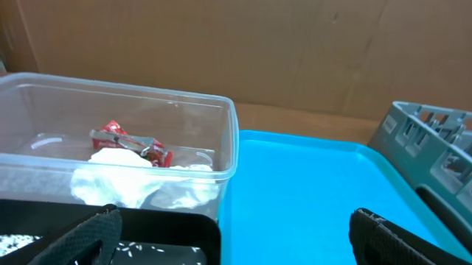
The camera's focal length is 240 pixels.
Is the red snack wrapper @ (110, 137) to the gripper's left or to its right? Left, no doubt.
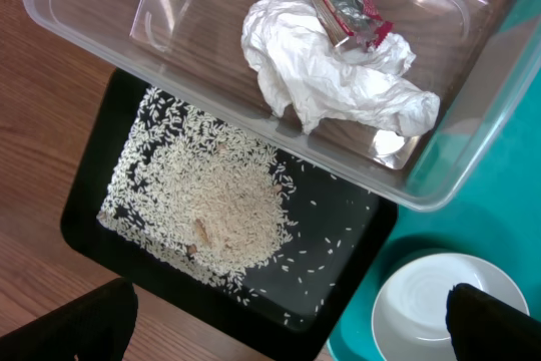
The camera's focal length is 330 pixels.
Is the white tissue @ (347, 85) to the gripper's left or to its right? Right, no doubt.
